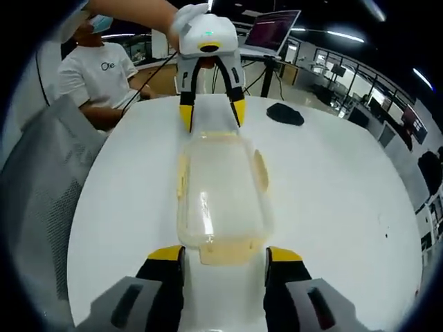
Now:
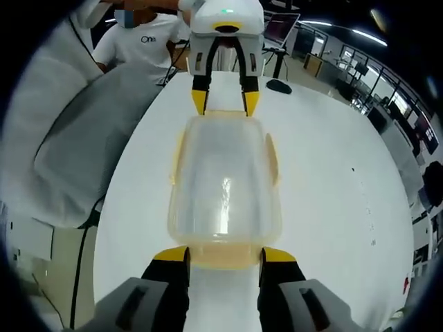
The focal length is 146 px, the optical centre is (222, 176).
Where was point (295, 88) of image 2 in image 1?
[301, 112]
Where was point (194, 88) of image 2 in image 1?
moved
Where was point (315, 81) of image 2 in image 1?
[292, 90]
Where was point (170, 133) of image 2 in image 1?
[117, 268]
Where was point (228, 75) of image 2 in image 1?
[206, 100]
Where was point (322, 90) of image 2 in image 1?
[302, 99]
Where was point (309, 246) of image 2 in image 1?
out of view
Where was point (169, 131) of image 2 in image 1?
[115, 259]
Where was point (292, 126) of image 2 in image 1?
[327, 201]
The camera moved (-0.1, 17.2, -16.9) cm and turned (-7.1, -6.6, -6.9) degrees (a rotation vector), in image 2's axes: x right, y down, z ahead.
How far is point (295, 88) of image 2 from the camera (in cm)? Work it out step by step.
Match in image 1: (301, 112)
Lens distortion: too large to triangulate
Depth ≈ 49.9 cm
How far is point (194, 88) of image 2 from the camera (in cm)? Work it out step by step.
Match in image 1: it moved, so can't triangulate
Depth ≈ 17.6 cm
